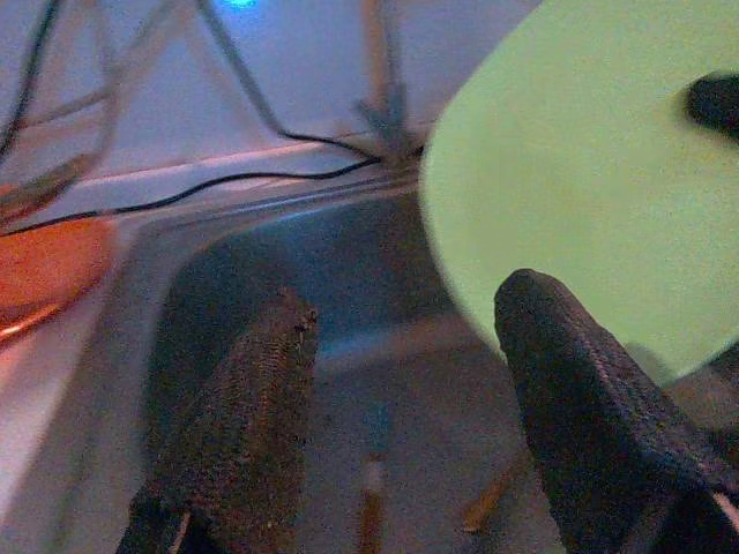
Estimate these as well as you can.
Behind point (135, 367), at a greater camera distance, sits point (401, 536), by 9 cm.
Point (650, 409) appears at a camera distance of 6 cm.
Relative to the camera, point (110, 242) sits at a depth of 37 cm.
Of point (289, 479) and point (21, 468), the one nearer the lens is point (289, 479).
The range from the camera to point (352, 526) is 35 cm.
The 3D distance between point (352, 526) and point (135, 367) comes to 20 cm.
